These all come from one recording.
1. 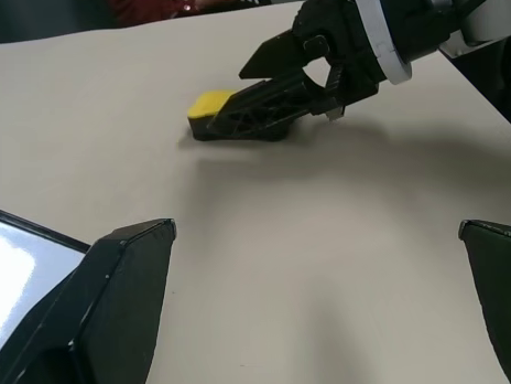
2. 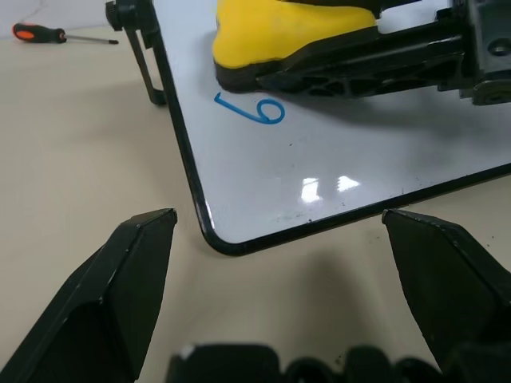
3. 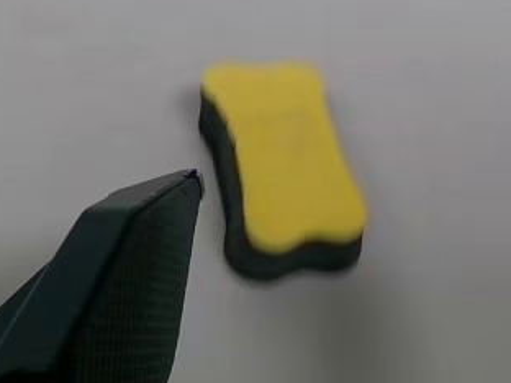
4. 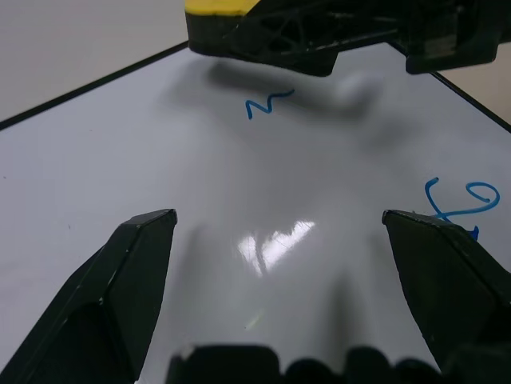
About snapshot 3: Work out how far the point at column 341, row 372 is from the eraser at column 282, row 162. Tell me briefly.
Estimated: 2 inches.
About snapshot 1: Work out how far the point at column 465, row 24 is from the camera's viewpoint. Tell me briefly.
About 9 inches from the camera.
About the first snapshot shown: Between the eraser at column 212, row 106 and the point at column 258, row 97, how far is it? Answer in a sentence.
It comes to 2 inches.
